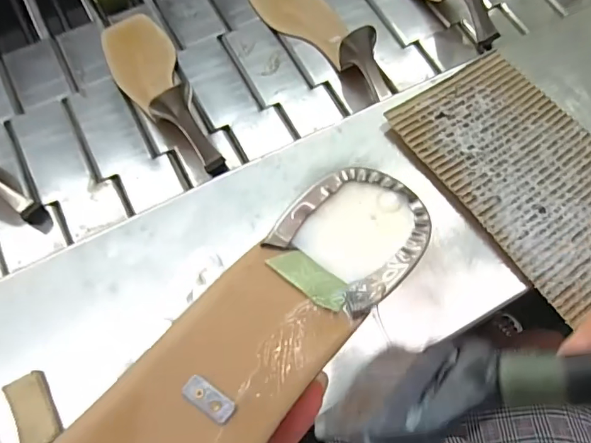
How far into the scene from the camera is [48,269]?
45.2 cm

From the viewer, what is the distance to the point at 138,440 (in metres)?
0.137

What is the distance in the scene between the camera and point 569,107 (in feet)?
1.588

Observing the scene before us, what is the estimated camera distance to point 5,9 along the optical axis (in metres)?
0.900

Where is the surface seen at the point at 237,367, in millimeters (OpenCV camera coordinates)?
(-16, 43, 140)

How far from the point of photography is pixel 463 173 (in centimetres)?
44.2

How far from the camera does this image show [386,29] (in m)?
0.604

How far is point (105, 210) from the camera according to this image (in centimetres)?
53.5

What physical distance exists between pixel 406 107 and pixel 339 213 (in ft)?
1.117

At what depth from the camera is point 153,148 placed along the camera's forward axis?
56.3 cm

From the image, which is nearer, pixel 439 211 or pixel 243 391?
pixel 243 391

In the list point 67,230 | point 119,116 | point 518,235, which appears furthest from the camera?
point 119,116

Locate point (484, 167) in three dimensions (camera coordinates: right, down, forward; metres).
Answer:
(0.187, -0.054, 0.446)

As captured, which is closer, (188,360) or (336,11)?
(188,360)

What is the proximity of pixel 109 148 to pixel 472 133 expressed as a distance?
15.44 inches

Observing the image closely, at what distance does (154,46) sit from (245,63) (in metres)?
0.114

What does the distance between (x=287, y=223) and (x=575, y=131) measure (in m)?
0.410

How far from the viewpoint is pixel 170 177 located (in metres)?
0.549

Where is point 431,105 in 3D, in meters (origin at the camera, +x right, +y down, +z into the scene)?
(0.142, -0.119, 0.480)

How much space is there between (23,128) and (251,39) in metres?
0.278

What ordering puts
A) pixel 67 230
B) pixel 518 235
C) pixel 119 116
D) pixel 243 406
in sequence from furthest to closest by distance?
pixel 119 116 → pixel 67 230 → pixel 518 235 → pixel 243 406

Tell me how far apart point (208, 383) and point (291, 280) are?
0.039 meters

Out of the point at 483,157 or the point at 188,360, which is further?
the point at 483,157
